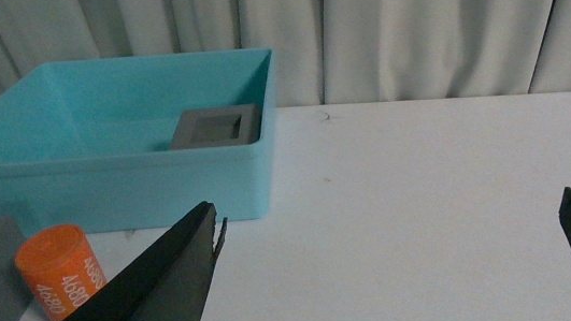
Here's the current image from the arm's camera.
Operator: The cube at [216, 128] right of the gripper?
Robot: No
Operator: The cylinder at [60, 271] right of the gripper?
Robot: No
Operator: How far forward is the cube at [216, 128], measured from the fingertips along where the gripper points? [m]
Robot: The forward distance from the fingertips along the gripper's axis to the cube at [216, 128] is 0.328 m.
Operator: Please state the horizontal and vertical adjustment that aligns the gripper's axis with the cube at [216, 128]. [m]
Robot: The sideways and vertical offset from the gripper's axis to the cube at [216, 128] is 0.144 m left and 0.189 m down.
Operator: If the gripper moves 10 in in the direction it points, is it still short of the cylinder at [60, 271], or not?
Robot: No
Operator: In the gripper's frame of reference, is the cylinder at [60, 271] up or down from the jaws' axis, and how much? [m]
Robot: The up/down offset of the cylinder at [60, 271] from the tool axis, in the gripper's frame, is 0.201 m down.
